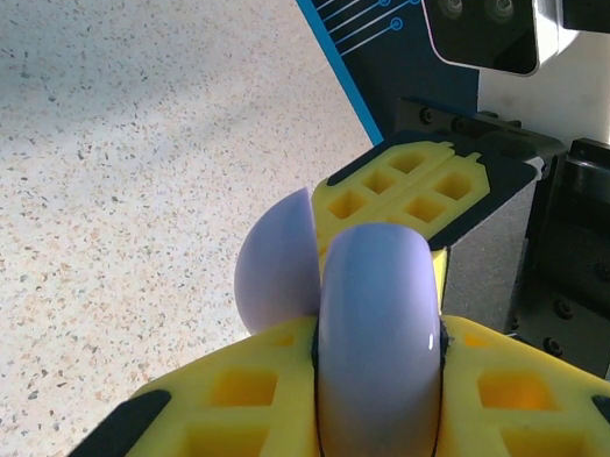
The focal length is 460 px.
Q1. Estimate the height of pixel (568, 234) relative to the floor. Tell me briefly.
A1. It's 23.7 centimetres up.

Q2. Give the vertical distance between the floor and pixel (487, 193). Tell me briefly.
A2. Its height is 22.5 centimetres.

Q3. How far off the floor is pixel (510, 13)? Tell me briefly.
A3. Its height is 24.7 centimetres.

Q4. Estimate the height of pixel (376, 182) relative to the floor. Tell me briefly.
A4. It's 19.5 centimetres up.

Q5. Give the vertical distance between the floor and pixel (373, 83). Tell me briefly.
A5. Its height is 2.1 centimetres.

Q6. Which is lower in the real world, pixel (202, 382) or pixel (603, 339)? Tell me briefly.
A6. It's pixel (202, 382).

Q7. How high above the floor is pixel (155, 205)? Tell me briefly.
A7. Its height is 0.0 centimetres.

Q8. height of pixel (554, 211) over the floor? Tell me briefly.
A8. It's 23.6 centimetres up.

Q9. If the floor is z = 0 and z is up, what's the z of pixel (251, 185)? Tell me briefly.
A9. It's 0.0 centimetres up.

